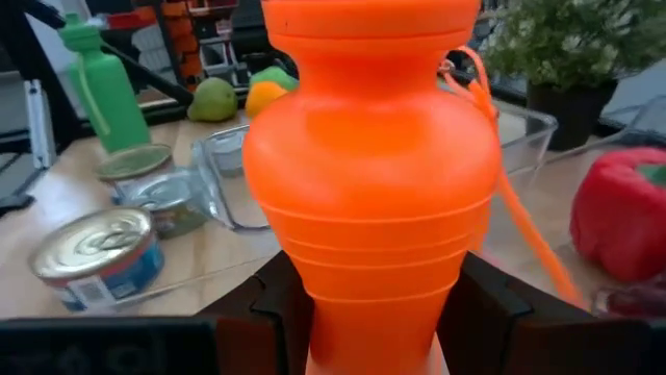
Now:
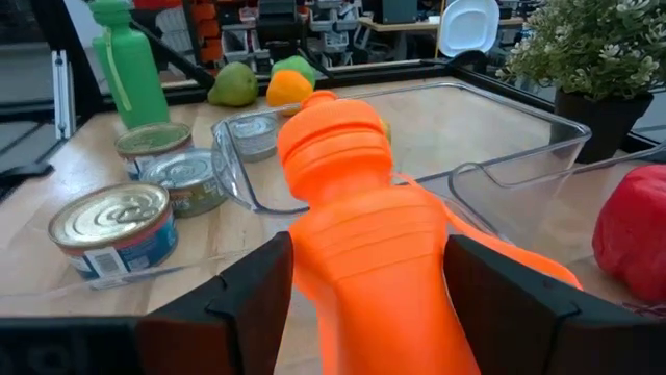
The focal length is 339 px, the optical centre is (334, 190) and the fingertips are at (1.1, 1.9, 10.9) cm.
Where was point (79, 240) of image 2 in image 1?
[62, 270]
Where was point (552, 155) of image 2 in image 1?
[527, 146]
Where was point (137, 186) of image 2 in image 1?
[119, 211]
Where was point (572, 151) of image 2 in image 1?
[542, 143]
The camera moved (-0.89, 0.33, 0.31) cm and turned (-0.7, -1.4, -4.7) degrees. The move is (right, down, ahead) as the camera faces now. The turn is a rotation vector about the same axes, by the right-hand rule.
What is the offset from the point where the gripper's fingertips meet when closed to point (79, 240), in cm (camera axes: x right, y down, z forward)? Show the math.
Match in image 1: (62, 270)
Lens distortion: small
Without the rotation = (62, 270) rotated by (0.7, 1.4, 4.7) degrees = (71, 242)
Disparity in x = 71 − 79 = -8 px, too small to triangulate
Estimated depth ≈ 23.7 cm
Right of the camera ≈ -18.1 cm
Down from the camera ≈ 3.5 cm
From the fingertips = (right, down, depth) − fingertips = (-18.1, 3.5, 23.7) − (1.1, 1.9, 10.9) = (-19.2, 1.6, 12.8) cm
Between the fingers? no
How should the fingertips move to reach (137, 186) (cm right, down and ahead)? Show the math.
Match in image 1: (119, 211)
Lens distortion: small
Without the rotation = (119, 211) rotated by (0.7, 1.4, 4.7) degrees = (130, 189)
Disparity in x = 130 − 137 = -7 px, too small to triangulate
Estimated depth ≈ 29.5 cm
Right of the camera ≈ -17.3 cm
Down from the camera ≈ -0.3 cm
From the fingertips = (right, down, depth) − fingertips = (-17.3, -0.3, 29.5) − (1.1, 1.9, 10.9) = (-18.4, -2.2, 18.6) cm
Between the fingers? no
